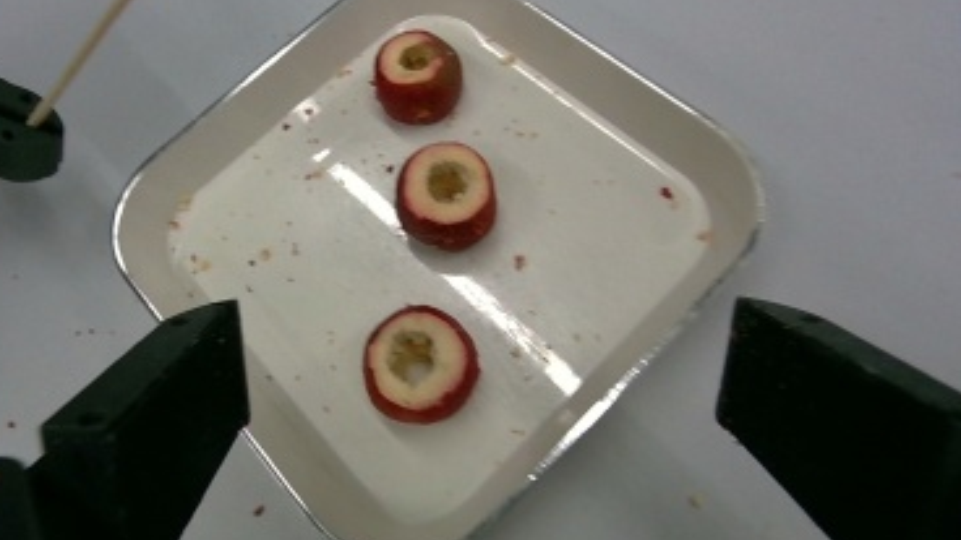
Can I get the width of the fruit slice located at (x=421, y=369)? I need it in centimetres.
2.8cm.
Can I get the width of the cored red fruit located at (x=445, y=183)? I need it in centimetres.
2.7cm.
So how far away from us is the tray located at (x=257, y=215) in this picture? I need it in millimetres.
187mm.
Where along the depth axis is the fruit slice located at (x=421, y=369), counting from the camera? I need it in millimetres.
146mm.
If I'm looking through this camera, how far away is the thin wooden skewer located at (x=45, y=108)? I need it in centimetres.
15.7cm.
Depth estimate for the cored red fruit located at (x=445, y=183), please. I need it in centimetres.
16.4cm.
